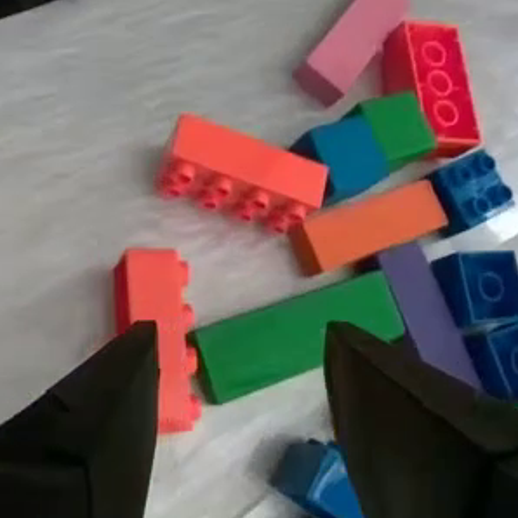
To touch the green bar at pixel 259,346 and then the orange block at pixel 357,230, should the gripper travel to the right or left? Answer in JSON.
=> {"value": "right"}
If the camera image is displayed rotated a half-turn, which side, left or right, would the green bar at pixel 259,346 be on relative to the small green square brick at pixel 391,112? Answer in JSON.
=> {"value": "right"}
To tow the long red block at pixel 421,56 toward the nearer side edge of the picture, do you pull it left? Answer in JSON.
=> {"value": "no"}
